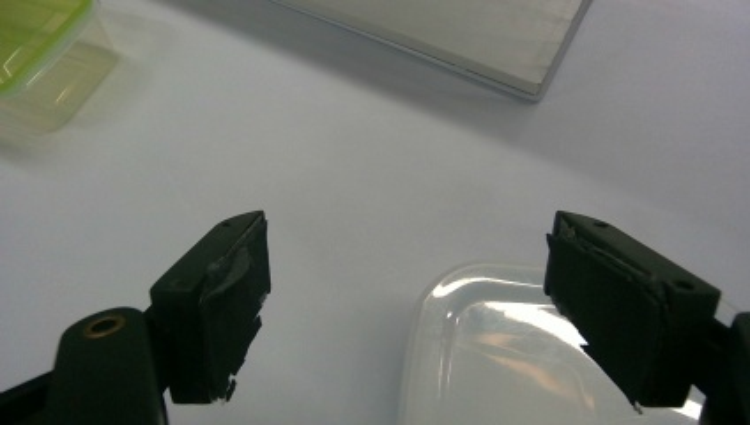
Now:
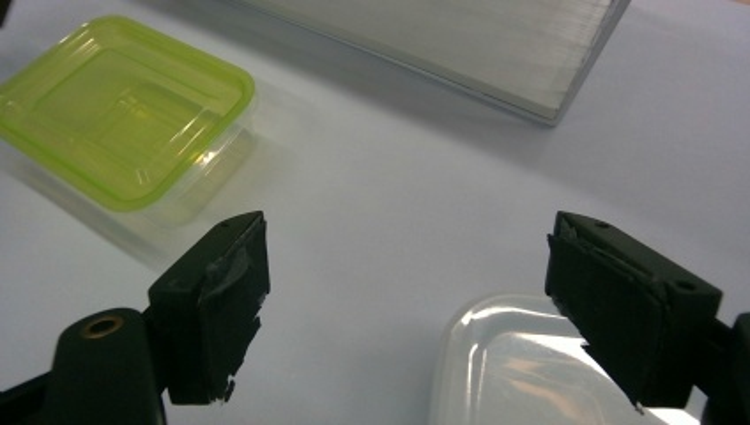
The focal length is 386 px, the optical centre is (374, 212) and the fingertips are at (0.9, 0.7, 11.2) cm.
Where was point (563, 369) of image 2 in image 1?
[539, 340]
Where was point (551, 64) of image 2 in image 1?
[534, 39]
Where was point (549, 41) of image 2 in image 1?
[532, 16]
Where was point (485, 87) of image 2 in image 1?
[468, 63]
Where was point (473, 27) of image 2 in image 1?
[455, 3]
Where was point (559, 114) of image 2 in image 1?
[542, 89]
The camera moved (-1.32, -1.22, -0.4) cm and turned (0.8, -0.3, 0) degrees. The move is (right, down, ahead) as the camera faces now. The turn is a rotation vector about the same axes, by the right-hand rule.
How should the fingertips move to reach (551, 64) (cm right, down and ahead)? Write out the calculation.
Match in image 1: (534, 39)
Lens distortion: small
Corrected for the turn = (534, 39) rotated by (-0.8, 0.3, 0) degrees = (535, 45)
Disparity in y = 45 - 64 = -19 px
Pixels from centre = 45 - 212 = -167 px
Depth = (focal length * move down - pixels from centre * move ahead) / disparity = (386 * (-1.22) - (-167) * (-0.4)) / (-19) = (-470.92 - 66.8) / (-19) = -537.72 / (-19) = 28.3 cm
Right of the camera = (x - centre x) * depth / focal length = (551 - 374) * 28.3 / 386 = 13.0 cm
Down from the camera = (y - centre y) * depth / focal length = (64 - 212) * 28.3 / 386 = -10.9 cm
Offset = (right, down, depth) - fingertips = (13.0, -10.9, 28.3) - (0.9, 0.7, 11.2) = (12.1, -11.6, 17.1) cm
Between the fingers? no
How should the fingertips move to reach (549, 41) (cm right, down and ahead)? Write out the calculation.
Match in image 1: (532, 16)
Lens distortion: small
Corrected for the turn = (532, 16) rotated by (-0.8, 0.3, 0) degrees = (533, 22)
Disparity in y = 22 - 41 = -19 px
Pixels from centre = 22 - 212 = -190 px
Depth = (focal length * move down - pixels from centre * move ahead) / disparity = (386 * (-1.22) - (-190) * (-0.4)) / (-19) = (-470.92 - 76) / (-19) = -546.92 / (-19) = 28.8 cm
Right of the camera = (x - centre x) * depth / focal length = (549 - 374) * 28.8 / 386 = 13.1 cm
Down from the camera = (y - centre y) * depth / focal length = (41 - 212) * 28.8 / 386 = -12.8 cm
Offset = (right, down, depth) - fingertips = (13.1, -12.8, 28.8) - (0.9, 0.7, 11.2) = (12.2, -13.5, 17.6) cm
Between the fingers? no
